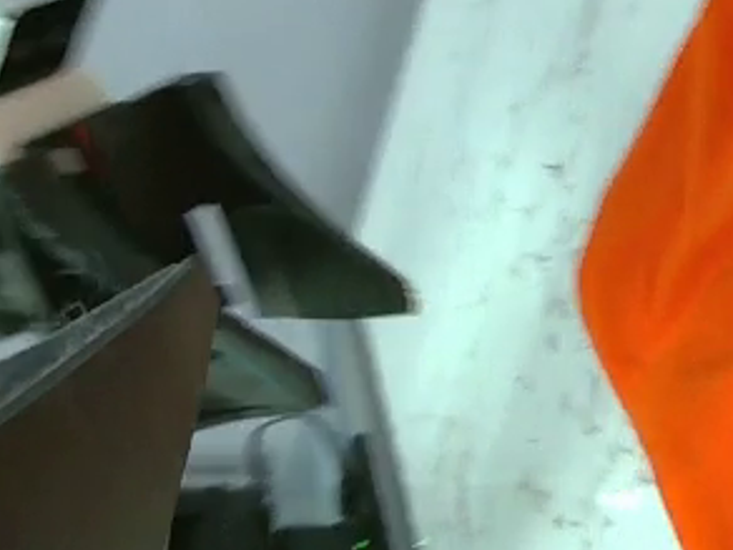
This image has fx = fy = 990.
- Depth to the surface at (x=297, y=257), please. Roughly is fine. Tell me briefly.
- Depth: 15 in.
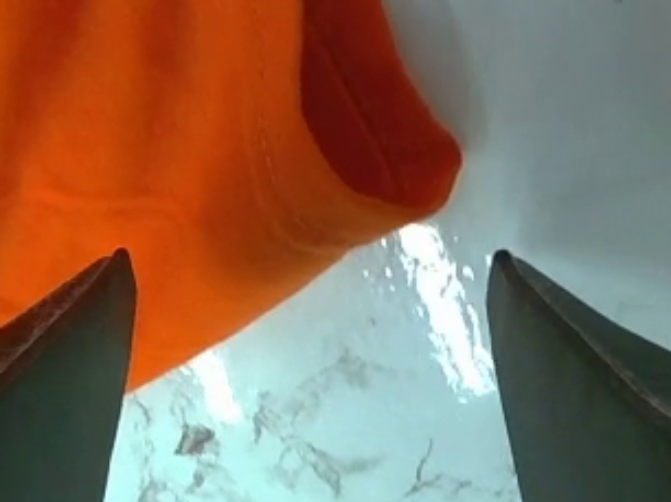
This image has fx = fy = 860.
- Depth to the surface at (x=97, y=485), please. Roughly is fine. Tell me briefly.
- Depth: 5 in.
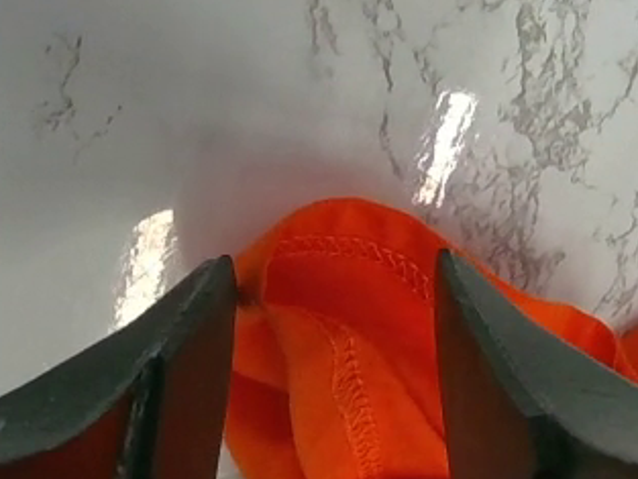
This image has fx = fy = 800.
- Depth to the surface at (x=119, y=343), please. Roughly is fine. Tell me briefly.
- Depth: 4 in.
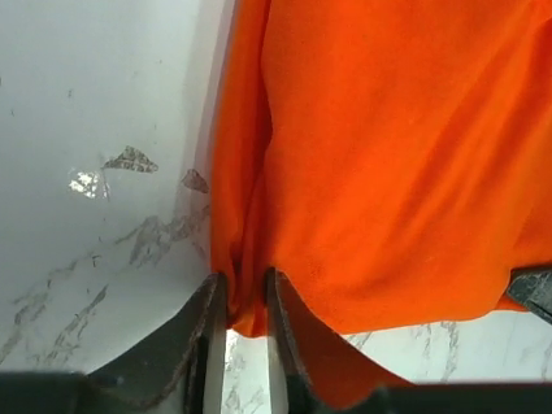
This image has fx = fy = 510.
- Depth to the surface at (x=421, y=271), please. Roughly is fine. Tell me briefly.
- Depth: 7 in.
